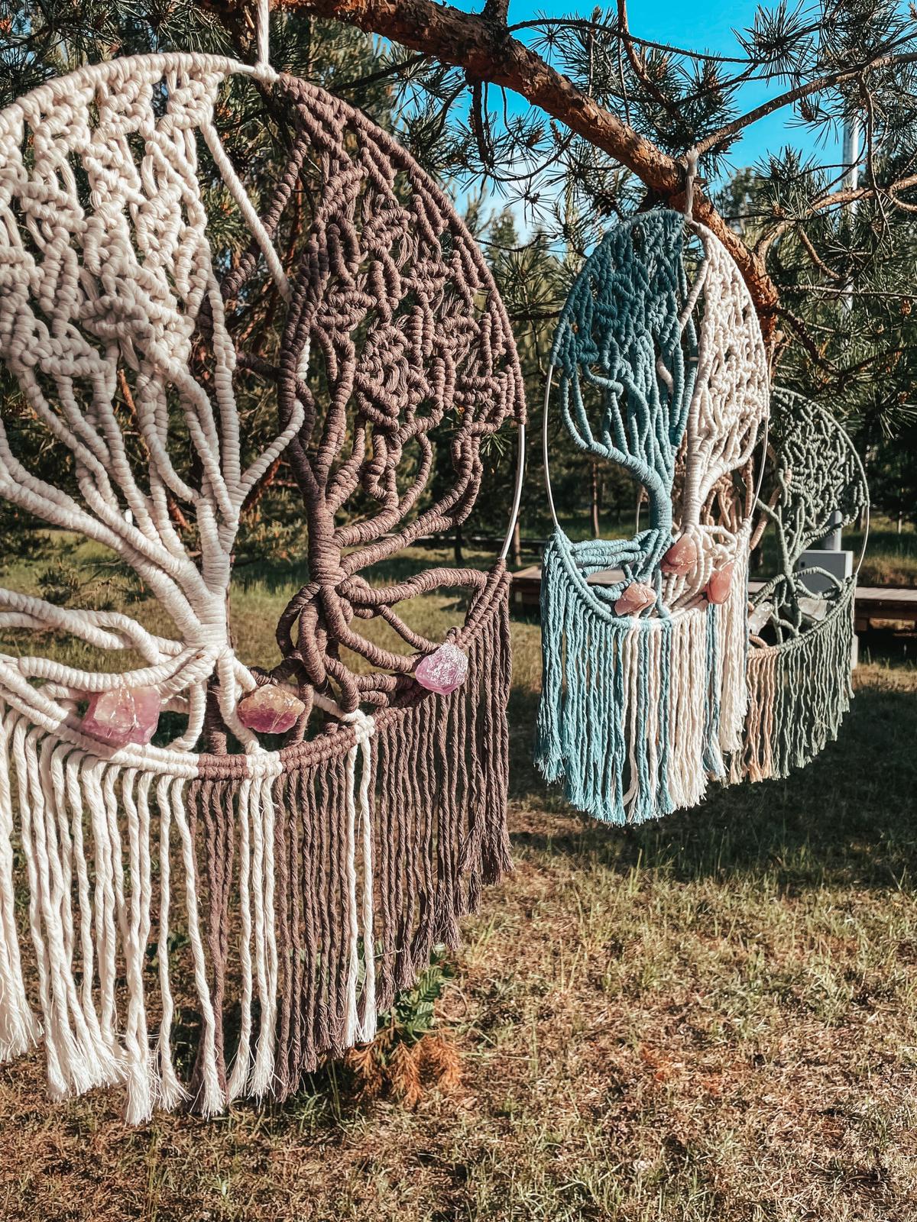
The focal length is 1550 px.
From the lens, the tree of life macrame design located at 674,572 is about 1075 mm away.
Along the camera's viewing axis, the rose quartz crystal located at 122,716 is 768 mm out.
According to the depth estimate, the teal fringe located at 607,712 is 1038 mm from the camera.
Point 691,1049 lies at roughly 1230 mm from the camera.
